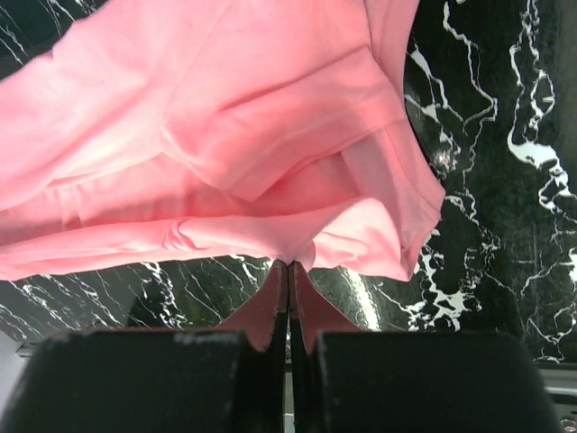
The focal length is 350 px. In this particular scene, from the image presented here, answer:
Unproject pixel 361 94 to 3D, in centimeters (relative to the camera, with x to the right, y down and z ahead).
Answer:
(4.2, -7.8, 21.7)

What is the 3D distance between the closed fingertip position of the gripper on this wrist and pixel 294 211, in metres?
0.125

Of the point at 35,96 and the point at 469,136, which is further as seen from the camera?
the point at 35,96

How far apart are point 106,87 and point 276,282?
0.792 feet

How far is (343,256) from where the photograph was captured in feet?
0.939

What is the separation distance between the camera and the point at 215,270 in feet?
1.280

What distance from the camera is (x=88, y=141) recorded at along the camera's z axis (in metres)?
0.298

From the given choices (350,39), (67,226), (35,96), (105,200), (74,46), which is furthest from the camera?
(67,226)

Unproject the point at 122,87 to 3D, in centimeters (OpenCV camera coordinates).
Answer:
(-12.8, -10.0, 26.4)

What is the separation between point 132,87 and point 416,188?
0.221 metres

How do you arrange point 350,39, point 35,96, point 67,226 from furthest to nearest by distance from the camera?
point 67,226 > point 35,96 > point 350,39

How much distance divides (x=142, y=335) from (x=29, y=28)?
13.25 inches

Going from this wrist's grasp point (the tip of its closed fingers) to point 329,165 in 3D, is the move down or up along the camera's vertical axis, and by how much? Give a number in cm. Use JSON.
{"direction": "up", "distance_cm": 5.9}

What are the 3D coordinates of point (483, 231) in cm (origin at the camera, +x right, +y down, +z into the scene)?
(14.6, 0.8, 26.7)

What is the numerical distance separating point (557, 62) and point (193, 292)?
1.305 feet

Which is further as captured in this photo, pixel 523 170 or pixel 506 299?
pixel 506 299

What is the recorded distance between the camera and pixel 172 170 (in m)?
0.302

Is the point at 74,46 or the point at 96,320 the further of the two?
the point at 96,320

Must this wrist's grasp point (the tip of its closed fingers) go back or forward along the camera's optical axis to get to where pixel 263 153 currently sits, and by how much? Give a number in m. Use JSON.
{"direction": "forward", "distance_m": 0.108}

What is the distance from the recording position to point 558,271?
0.271m

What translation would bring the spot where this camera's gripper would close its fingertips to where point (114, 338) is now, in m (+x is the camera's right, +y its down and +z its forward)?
(-0.015, -0.008, -0.115)

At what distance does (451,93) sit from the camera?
0.214 metres

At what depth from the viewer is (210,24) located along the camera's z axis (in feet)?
0.722

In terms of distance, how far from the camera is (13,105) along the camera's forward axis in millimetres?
310

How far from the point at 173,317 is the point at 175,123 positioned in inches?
12.20

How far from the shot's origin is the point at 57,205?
376mm

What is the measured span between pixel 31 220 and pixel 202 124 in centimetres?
29.1
